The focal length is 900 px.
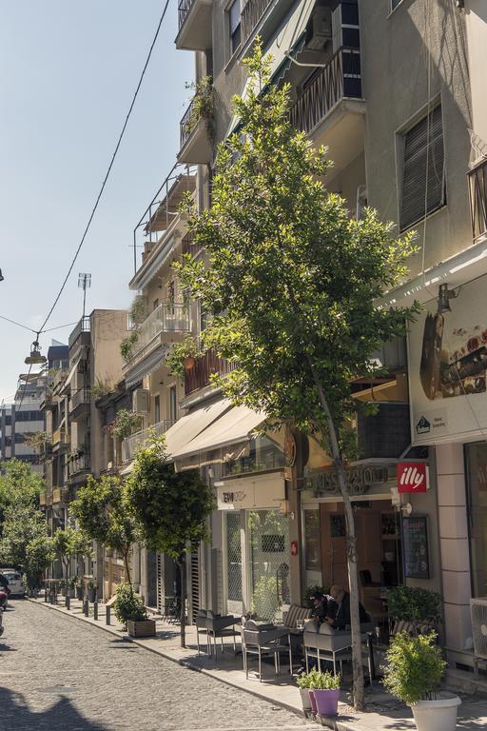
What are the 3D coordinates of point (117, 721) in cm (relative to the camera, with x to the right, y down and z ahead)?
(-158, 446, 1124)

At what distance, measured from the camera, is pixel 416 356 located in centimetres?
1396

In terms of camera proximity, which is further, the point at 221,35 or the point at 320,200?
the point at 221,35

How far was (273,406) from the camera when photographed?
12.5 m

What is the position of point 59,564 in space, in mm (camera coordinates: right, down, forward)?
(-12963, 14035, 63219)

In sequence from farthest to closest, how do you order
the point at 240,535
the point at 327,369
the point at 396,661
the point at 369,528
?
the point at 240,535
the point at 369,528
the point at 327,369
the point at 396,661

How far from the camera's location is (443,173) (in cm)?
1330

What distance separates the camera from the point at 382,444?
45.9 feet

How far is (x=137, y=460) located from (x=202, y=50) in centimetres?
1361

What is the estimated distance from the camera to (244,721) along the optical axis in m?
11.3

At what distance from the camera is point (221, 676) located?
1525 centimetres

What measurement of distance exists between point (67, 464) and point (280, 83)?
41.8m

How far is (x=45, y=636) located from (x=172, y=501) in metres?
7.21

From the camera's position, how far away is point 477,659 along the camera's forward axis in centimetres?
1225

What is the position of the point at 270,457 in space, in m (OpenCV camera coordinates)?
(0.64, 2.17, 21.27)

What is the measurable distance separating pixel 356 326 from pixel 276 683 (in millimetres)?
5983

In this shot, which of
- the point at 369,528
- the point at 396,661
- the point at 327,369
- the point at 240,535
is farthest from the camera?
the point at 240,535

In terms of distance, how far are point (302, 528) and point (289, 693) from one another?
618 cm

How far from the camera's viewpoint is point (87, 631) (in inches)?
1038

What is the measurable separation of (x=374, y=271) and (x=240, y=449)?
5271 mm

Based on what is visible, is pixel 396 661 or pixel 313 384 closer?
pixel 396 661

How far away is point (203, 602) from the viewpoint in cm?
2647

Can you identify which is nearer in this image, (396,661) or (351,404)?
(396,661)
